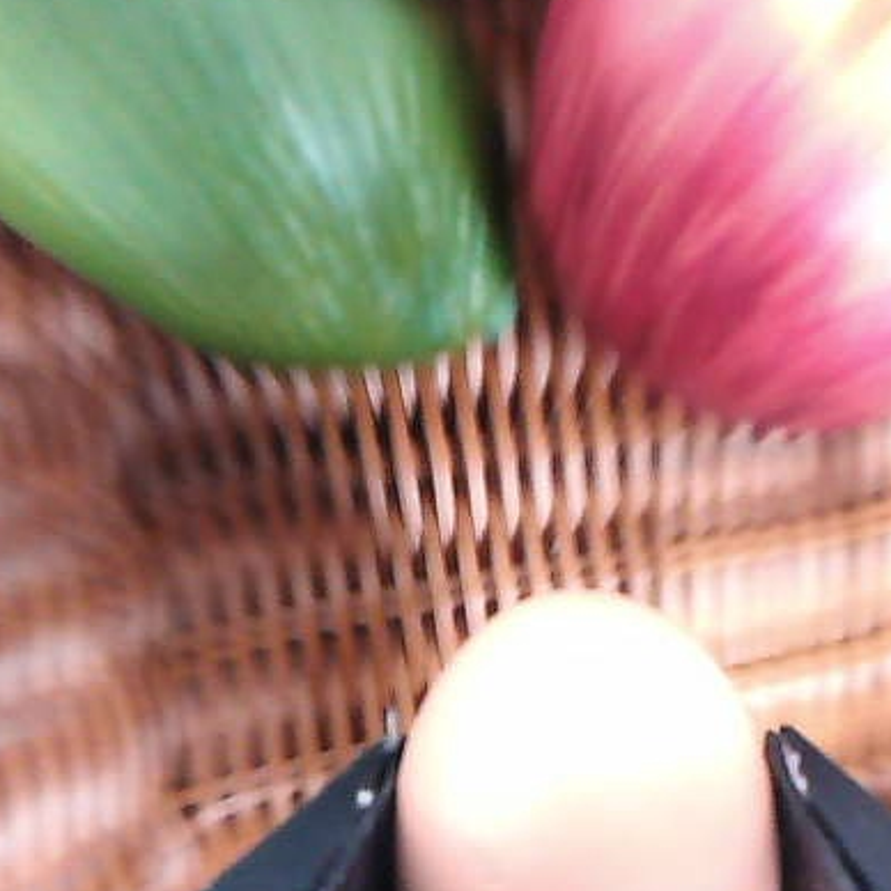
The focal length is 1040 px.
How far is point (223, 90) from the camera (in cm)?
10.8
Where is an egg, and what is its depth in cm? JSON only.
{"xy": [591, 889], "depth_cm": 9.3}
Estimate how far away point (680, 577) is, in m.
0.173
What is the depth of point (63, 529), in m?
0.147
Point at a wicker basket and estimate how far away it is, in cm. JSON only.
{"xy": [150, 575], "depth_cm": 16.0}
